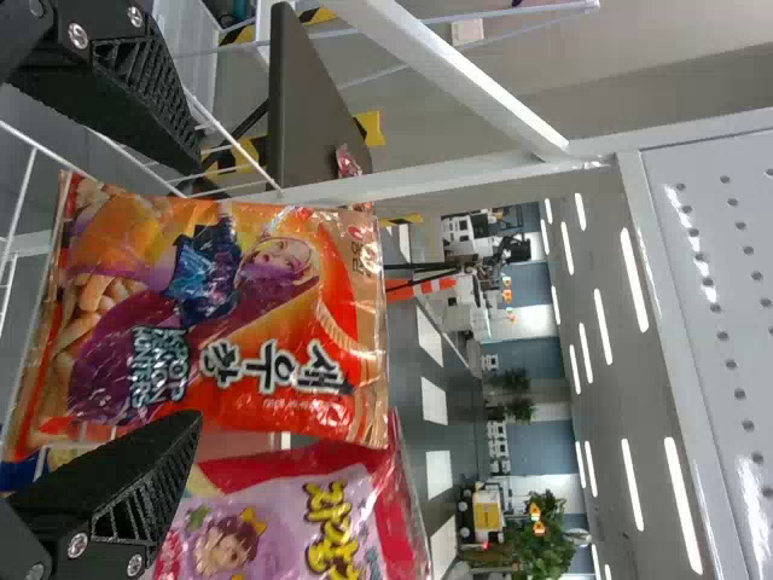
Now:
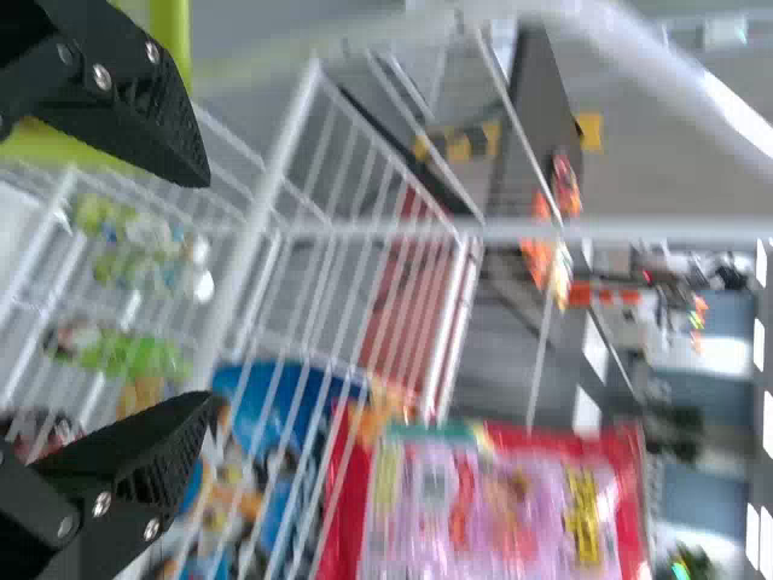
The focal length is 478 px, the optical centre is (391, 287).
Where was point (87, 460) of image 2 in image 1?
on the gripper
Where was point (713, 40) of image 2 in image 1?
[459, 39]
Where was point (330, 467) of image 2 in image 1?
out of view
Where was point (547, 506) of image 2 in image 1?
[287, 547]
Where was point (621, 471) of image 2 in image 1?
[377, 470]
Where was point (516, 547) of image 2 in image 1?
out of view
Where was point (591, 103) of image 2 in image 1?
[370, 104]
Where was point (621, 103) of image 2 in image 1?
[396, 101]
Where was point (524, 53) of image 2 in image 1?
[280, 48]
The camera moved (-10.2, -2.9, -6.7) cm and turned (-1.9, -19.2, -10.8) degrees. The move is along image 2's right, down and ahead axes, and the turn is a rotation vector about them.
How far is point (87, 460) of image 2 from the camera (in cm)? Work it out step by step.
Same point in image 1: it moves with the camera, so can't triangulate
Estimated depth ≈ 12.8 cm
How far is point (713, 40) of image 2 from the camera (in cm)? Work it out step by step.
Same point in image 1: (459, 39)
Lens distortion: small
Corrected for the turn = (459, 39) rotated by (1.9, 19.2, 10.8) degrees = (697, 20)
Disparity in y = 20 - 40 = -20 px
Pixels from centre = 20 - 287 = -267 px
Depth = (focal length * move down - pixels from centre * move ahead) / disparity = (478 * (-2.9) - (-267) * (-6.7)) / (-20) = (-1386.2 - 1788.9) / (-20) = -3175.1 / (-20) = 158.8 cm
